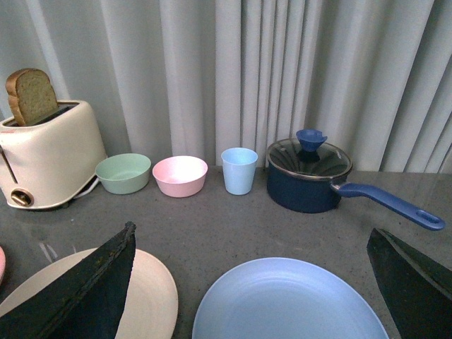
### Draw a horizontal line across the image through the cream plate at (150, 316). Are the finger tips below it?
No.

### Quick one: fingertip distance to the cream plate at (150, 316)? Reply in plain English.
About 313 millimeters from the cream plate at (150, 316).

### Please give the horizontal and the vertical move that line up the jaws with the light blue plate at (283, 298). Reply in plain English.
The offset is 70 millimeters to the right and 270 millimeters down.

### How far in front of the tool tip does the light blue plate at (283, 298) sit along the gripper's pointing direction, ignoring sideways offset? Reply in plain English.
Roughly 169 millimeters.

